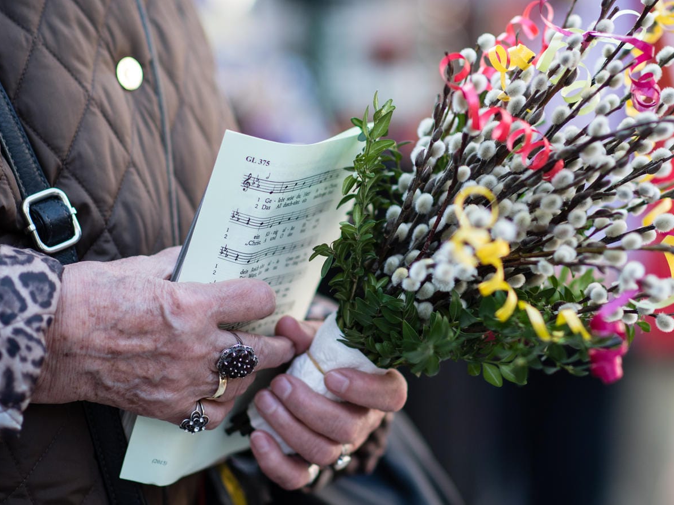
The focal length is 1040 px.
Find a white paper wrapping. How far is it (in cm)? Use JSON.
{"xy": [313, 374], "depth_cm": 66.3}
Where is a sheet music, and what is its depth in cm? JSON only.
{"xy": [261, 246], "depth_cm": 62.1}
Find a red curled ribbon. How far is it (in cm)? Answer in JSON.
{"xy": [505, 120], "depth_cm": 52.8}
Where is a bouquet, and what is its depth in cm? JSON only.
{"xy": [565, 197], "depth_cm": 57.2}
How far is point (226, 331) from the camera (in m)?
0.62
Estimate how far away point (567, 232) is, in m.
0.56
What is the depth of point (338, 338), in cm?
64.1
